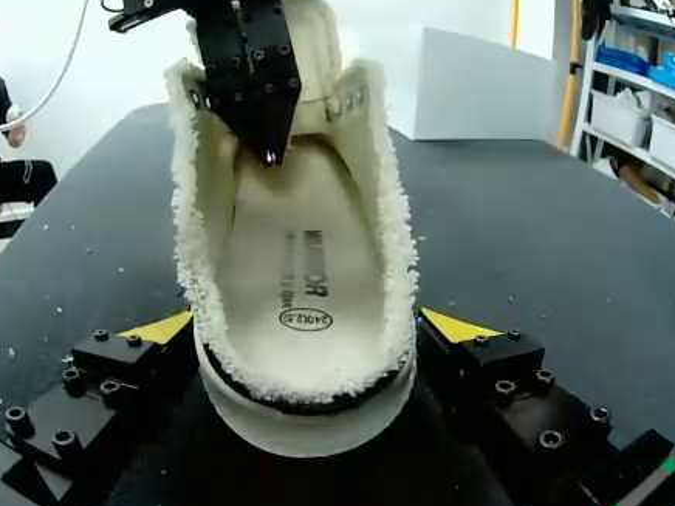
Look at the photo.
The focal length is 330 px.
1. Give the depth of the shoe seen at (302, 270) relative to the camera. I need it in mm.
About 134 millimetres.
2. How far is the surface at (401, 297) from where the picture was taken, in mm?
About 89 millimetres.
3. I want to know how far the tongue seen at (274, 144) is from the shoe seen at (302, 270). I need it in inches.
About 2.4 inches.
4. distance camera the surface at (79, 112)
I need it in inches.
About 40.9 inches.
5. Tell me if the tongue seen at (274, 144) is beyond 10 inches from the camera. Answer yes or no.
No.
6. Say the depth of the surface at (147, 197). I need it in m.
About 0.222 metres.
